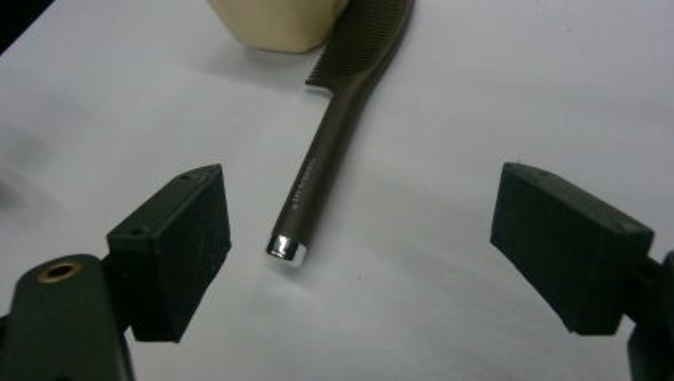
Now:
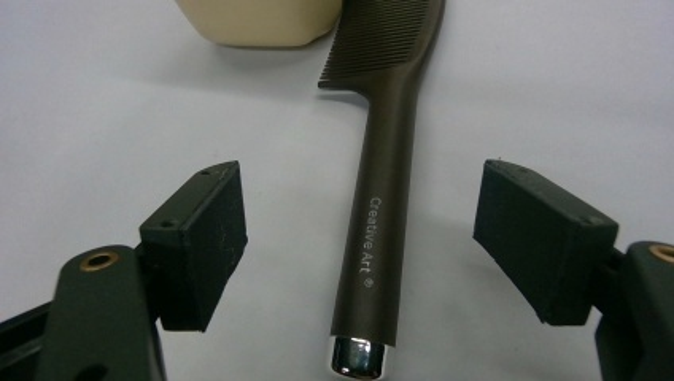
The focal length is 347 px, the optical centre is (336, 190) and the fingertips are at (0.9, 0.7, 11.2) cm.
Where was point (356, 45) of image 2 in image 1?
[335, 55]
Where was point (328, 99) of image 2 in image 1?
[312, 93]
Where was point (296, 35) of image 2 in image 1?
[297, 44]
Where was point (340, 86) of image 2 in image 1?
[320, 84]
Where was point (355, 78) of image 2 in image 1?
[328, 80]
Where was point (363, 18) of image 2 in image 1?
[345, 34]
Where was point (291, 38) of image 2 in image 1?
[294, 46]
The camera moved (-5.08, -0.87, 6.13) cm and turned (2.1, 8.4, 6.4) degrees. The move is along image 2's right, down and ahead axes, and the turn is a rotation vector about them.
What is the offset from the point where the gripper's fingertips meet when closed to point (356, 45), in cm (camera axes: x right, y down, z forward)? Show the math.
In image 1: (335, 55)
Lens distortion: small
With the camera's turn undone = (335, 55) rotated by (-2.1, -8.4, -6.4) degrees = (270, 71)
Parallax in x = 270 − 356 = -86 px
Pixels from centre = 270 − 336 = -66 px
Depth = (focal length × move right − pixels from centre × move ahead) ÷ parallax = (347 × (-5.08) − (-66) × 6.13) ÷ (-86) = (-1762.76 − (-404.58)) ÷ (-86) = -1358.18 ÷ (-86) = 15.8 cm
Right of the camera = (x − centre x) × depth ÷ focal length = (356 − 336) × 15.8 ÷ 347 = 0.9 cm
Down from the camera = (y − centre y) × depth ÷ focal length = (45 − 190) × 15.8 ÷ 347 = -6.6 cm
From the fingertips = (right, down, depth) − fingertips = (0.9, -6.6, 15.8) − (0.9, 0.7, 11.2) = (0.0, -7.3, 4.6) cm
If I closed now, would that point be between the fingertips? no
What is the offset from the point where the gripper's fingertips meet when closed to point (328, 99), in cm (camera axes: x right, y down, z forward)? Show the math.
In image 1: (312, 93)
Lens distortion: small
With the camera's turn undone = (312, 93) rotated by (-2.1, -8.4, -6.4) degrees = (250, 111)
Parallax in x = 250 − 328 = -78 px
Pixels from centre = 250 − 336 = -86 px
Depth = (focal length × move right − pixels from centre × move ahead) ÷ parallax = (347 × (-5.08) − (-86) × 6.13) ÷ (-78) = (-1762.76 − (-527.18)) ÷ (-78) = -1235.58 ÷ (-78) = 15.8 cm
Right of the camera = (x − centre x) × depth ÷ focal length = (328 − 336) × 15.8 ÷ 347 = -0.4 cm
Down from the camera = (y − centre y) × depth ÷ focal length = (99 − 190) × 15.8 ÷ 347 = -4.1 cm
From the fingertips = (right, down, depth) − fingertips = (-0.4, -4.1, 15.8) − (0.9, 0.7, 11.2) = (-1.3, -4.8, 4.6) cm
If I closed now, would that point be between the fingertips? no
